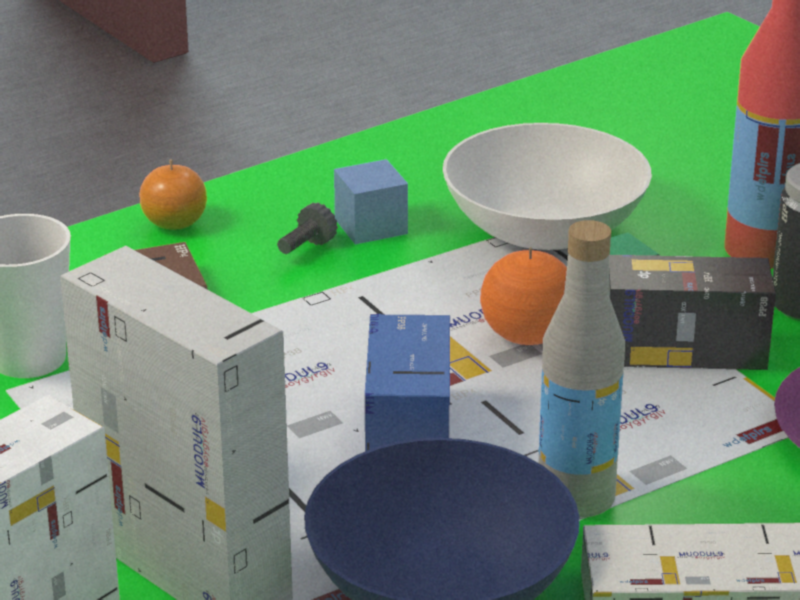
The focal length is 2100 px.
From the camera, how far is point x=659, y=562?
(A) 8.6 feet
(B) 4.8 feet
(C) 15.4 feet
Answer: B
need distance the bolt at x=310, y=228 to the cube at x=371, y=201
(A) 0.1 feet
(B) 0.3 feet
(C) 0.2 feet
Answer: C
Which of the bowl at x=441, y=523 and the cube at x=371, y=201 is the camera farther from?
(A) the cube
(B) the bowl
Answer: A
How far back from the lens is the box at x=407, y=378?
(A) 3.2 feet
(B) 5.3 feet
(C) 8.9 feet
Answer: B
